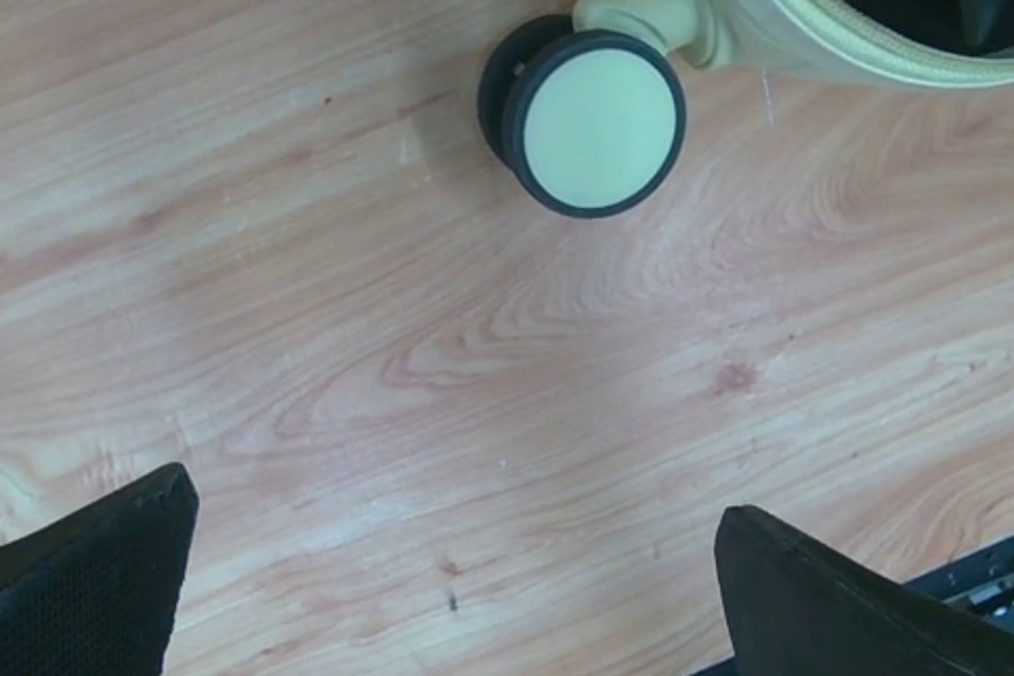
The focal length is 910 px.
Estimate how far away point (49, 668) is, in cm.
11.0
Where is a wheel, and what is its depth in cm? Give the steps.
Location: (580, 89)
Edges: (551, 208), (606, 32)
Size in the image = √((606 - 551)² + (208 - 32)²) = 184 px
Actual size ≈ 5.1 cm
Depth = focal length × actual size / size in the image = 910 × 5.1 / 184 = 25.2 cm
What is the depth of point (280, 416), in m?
0.326
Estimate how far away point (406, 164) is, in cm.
31.1
